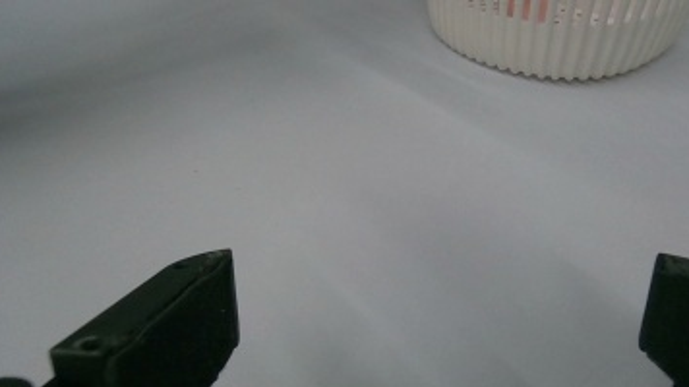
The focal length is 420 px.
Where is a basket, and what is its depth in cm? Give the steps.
Location: (558, 39)
Endpoints: (442, 39), (674, 39)
Apparent span = 674 - 442 = 232 px
True span ≈ 12.3 cm
Depth = focal length · true span / apparent span = 420 · 12.3 / 232 = 22.3 cm
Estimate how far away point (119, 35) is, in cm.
32.7
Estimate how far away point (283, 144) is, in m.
0.215
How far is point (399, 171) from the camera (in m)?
0.192
